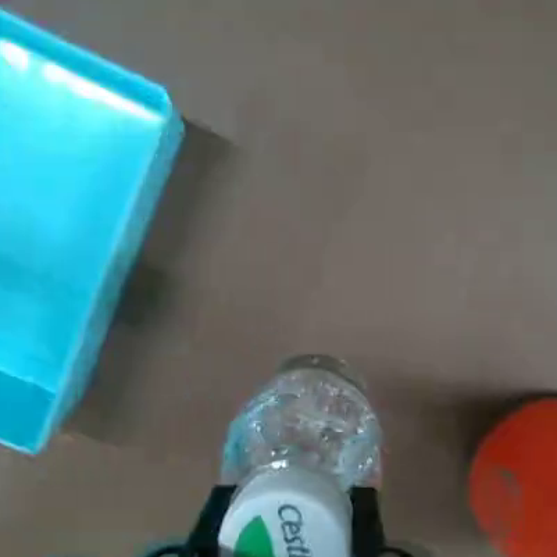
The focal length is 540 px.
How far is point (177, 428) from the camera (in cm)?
56.6
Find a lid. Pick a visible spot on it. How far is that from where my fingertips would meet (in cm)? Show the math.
Where the fingertips would meet: at (296, 514), depth ≈ 15.6 cm
Lid: at (284, 541), depth ≈ 12.3 cm
Forward = object depth − fingertip depth = 12.3 − 15.6 = -3.3 cm
Right of the fingertips ≈ -0.1 cm
Down from the fingertips ≈ -0.5 cm
Total distance = √(forward² + right² + down²) = √((-3.3)² + (-0.1)² + (-0.5)²) = 3.3 cm
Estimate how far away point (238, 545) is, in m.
0.124
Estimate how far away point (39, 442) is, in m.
0.466
